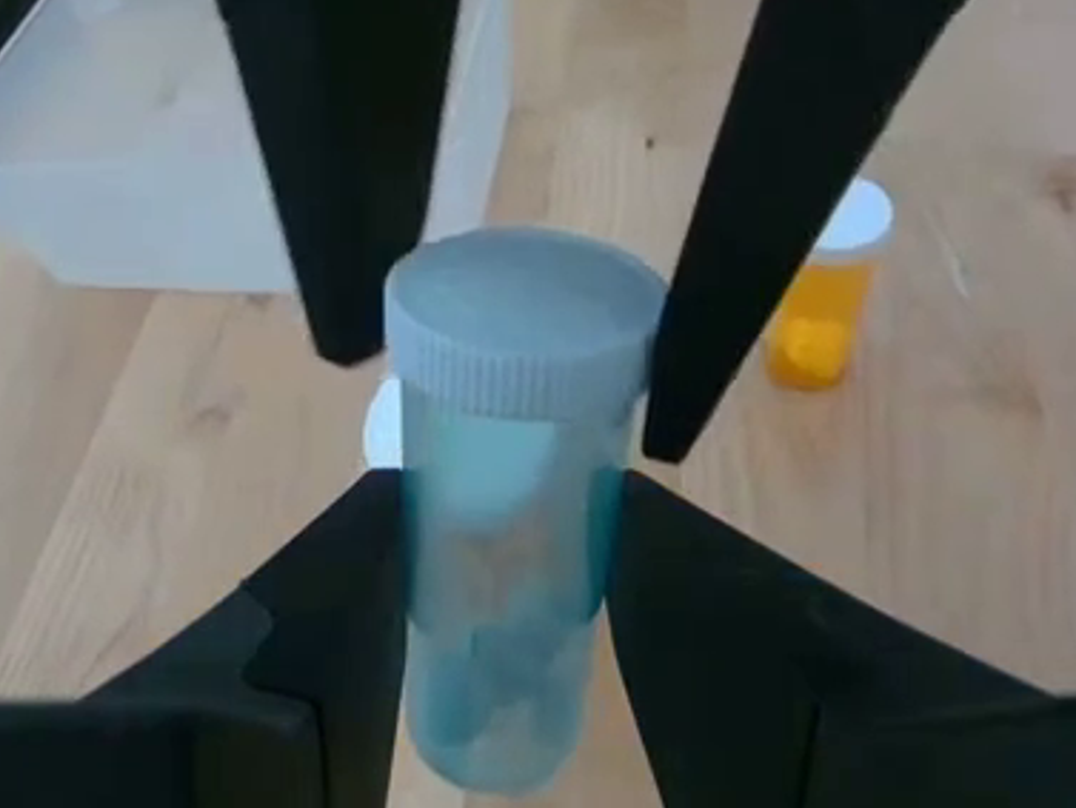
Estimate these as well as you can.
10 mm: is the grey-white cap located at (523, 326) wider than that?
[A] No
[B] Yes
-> [B] Yes
